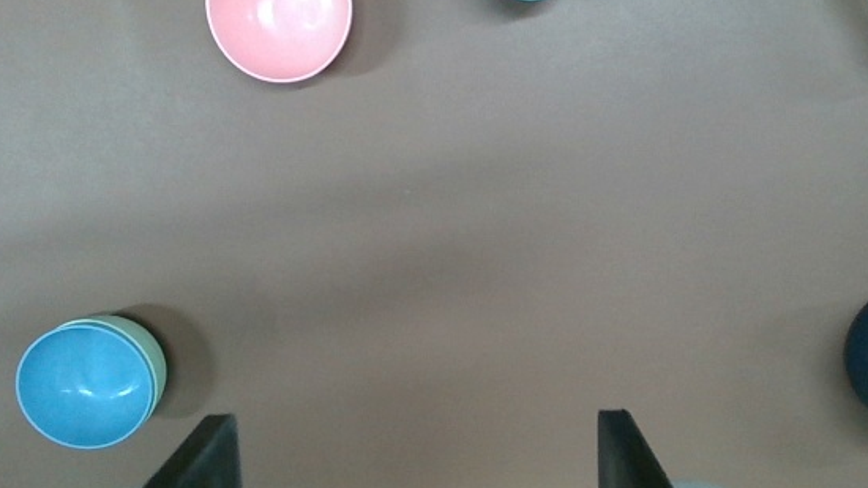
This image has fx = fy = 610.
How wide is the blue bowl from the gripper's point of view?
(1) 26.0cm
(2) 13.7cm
2
